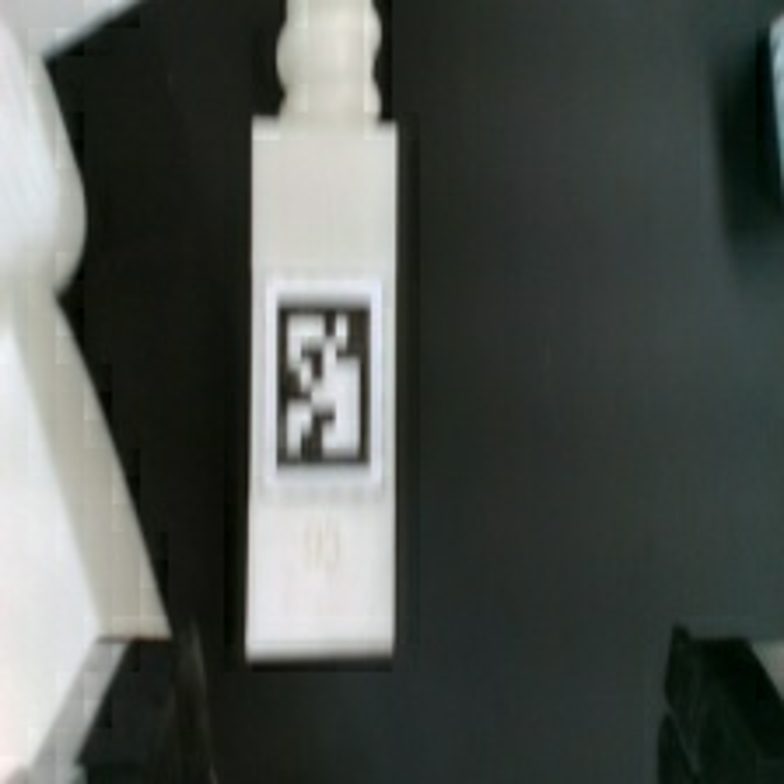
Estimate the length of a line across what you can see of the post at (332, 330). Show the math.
Real span ≈ 2.9 cm
Opposite edges: (252, 330), (392, 331)
Apparent span = sqrt((392 - 252)^2 + (331 - 330)^2) = 140 px
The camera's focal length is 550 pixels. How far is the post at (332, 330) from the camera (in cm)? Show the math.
Distance = focal length * real span / apparent span = 550 * 2.9 / 140 = 11.4 cm
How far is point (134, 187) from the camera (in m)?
0.15
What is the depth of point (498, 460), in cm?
14.9
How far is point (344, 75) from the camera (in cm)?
12.3
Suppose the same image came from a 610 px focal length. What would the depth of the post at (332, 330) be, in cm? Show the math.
Distance = focal length * real span / apparent span = 610 * 2.9 / 140 = 12.6 cm
